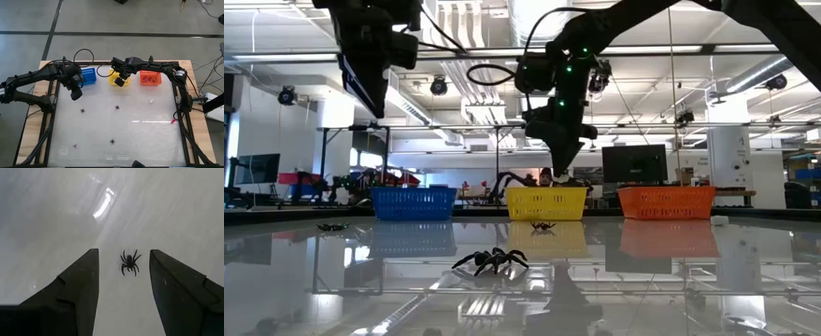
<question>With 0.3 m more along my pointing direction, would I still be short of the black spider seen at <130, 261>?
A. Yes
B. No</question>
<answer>B. No</answer>
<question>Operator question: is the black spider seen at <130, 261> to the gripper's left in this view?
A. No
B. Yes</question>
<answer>A. No</answer>
